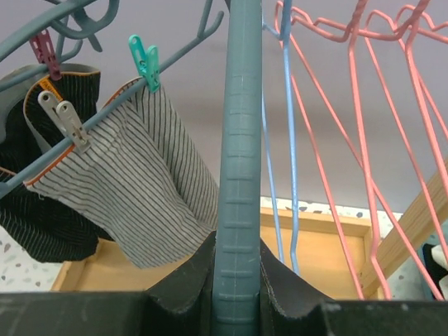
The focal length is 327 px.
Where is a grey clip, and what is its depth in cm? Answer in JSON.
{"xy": [62, 117], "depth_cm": 25.1}
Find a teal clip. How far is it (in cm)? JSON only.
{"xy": [145, 58], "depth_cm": 29.7}
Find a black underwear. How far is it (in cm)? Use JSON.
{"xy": [16, 216], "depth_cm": 36.6}
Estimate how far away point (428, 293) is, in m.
0.546
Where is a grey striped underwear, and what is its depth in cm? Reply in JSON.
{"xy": [132, 179], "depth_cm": 34.0}
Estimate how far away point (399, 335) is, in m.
0.032
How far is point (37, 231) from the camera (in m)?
0.401
